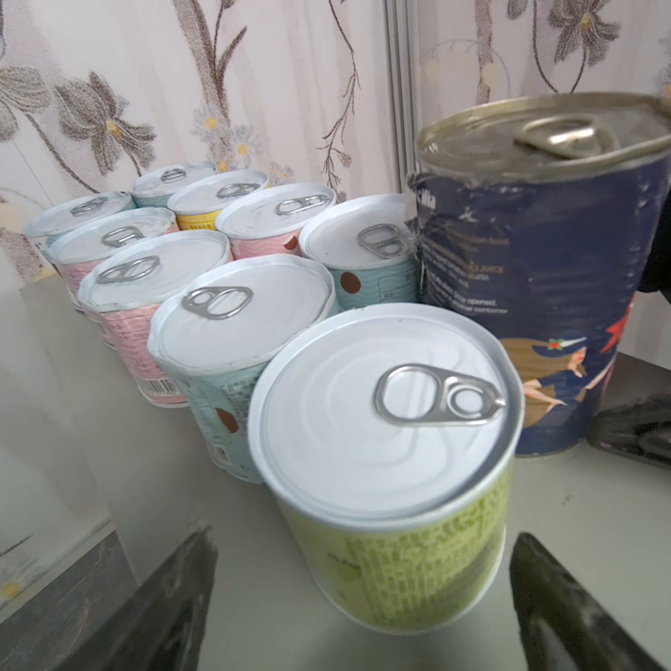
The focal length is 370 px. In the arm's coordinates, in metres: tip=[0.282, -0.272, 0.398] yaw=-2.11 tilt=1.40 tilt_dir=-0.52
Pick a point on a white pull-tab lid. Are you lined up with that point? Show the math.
White pull-tab lid: at (387, 420)
Going straight down, the gripper lands at: (357, 547)
Gap right in the image ≈ 0.012 m
Gap up in the image ≈ 0.017 m
Image right, in the arm's axes = (cos(yaw), sin(yaw)) = (cos(-2.11), sin(-2.11)) = (-0.513, -0.858)
Image up, in the arm's axes = (-sin(yaw), cos(yaw)) = (0.858, -0.513)
Move = gap right * image right + gap up * image up = 0.012 * (-0.513, -0.858) + 0.017 * (0.858, -0.513) = (0.008, -0.019) m
New position = tip + move = (0.282, -0.272) + (0.008, -0.019) = (0.290, -0.291) m
Length of the move = sqrt(0.008^2 + (-0.019)^2) = 0.021 m
Lined up (within 0.02 m)? 0.021 >= 0.02, so no
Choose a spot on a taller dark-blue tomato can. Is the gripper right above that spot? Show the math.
Taller dark-blue tomato can: at (543, 178)
Going straight down, the gripper lands at: (357, 547)
Gap right in the image ≈ 0.052 m
Gap up in the image ≈ 0.040 m
Image right, in the arm's axes = (cos(yaw), sin(yaw)) = (cos(-2.11), sin(-2.11)) = (-0.513, -0.858)
Image up, in the arm's axes = (-sin(yaw), cos(yaw)) = (0.858, -0.513)
Move = gap right * image right + gap up * image up = 0.052 * (-0.513, -0.858) + 0.040 * (0.858, -0.513) = (0.008, -0.065) m
New position = tip + move = (0.282, -0.272) + (0.008, -0.065) = (0.290, -0.337) m
Length of the move = sqrt(0.008^2 + (-0.065)^2) = 0.065 m
Lined up (within 0.02 m)? 0.065 >= 0.02, so no
